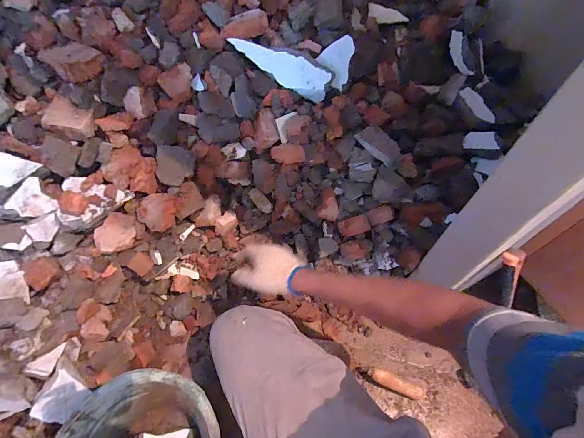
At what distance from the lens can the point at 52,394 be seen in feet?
1.931

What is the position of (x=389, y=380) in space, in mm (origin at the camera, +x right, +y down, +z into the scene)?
(220, 363, 691)

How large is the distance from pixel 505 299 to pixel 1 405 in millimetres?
918

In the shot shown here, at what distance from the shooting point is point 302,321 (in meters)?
0.784

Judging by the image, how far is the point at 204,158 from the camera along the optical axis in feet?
2.566

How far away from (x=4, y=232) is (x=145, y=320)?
32.8cm

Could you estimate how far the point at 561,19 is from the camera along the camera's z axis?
84.6 centimetres

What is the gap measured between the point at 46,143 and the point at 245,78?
1.434ft

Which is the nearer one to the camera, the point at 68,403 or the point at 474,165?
the point at 68,403

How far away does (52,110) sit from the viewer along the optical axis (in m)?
0.699

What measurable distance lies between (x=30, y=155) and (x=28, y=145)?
0.024 metres

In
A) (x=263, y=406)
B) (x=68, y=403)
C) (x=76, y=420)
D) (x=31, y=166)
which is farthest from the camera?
(x=31, y=166)

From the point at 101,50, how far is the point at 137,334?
635 mm

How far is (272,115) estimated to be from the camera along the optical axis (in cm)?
77.1

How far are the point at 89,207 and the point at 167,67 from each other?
13.31 inches

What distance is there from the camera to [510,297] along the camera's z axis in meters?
0.599

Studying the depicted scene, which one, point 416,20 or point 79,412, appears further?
point 416,20

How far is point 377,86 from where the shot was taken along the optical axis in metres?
0.845

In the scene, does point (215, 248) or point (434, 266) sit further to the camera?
point (215, 248)

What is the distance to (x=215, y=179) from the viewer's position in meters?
0.819

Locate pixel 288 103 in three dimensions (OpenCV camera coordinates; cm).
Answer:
(-0.6, -27.7, 78.4)

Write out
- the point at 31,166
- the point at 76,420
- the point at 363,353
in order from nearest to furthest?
1. the point at 76,420
2. the point at 31,166
3. the point at 363,353

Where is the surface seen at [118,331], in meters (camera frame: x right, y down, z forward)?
(-0.377, 0.246, 0.696)
